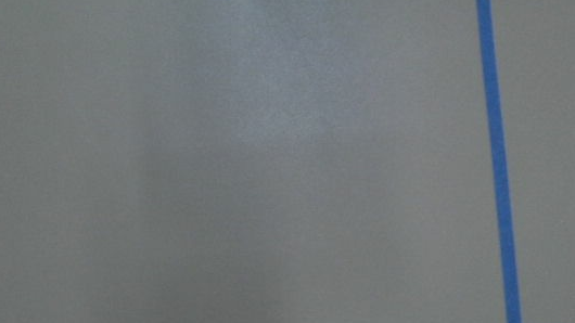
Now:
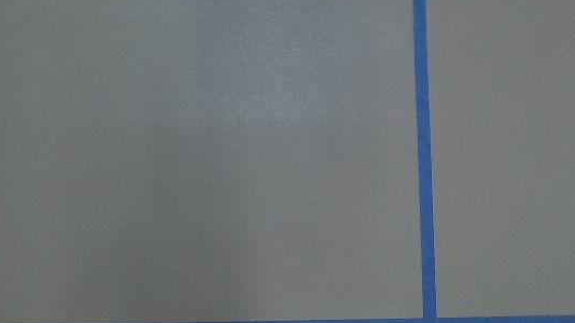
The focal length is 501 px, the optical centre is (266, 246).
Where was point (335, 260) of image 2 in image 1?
[409, 279]
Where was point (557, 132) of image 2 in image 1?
out of view
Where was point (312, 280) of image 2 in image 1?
[386, 301]
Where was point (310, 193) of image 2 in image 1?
[379, 210]
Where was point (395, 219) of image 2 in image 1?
[471, 233]
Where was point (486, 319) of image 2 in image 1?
out of view
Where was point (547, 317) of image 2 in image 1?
out of view
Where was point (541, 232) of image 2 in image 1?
out of view
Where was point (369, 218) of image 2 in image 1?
[443, 233]
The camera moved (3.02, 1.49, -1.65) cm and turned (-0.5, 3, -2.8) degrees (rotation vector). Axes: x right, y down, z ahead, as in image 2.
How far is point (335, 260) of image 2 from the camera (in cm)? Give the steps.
In image 1: (409, 279)
Lens distortion: small
Without the rotation = (409, 279) rotated by (0.5, -3, 2.8) degrees = (379, 280)
Parallax in x = 379 - 335 = 44 px
Pixels from centre = 379 - 266 = 113 px
Depth = (focal length * move right - pixels from centre * move ahead) / parallax = (501 * 3.02 - 113 * (-1.65)) / 44 = (1513.02 - (-186.45)) / 44 = 1699.47 / 44 = 38.6 cm
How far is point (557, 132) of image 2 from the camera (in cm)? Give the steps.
In image 1: out of view, so can't triangulate
Depth by eye ~ 39.1 cm
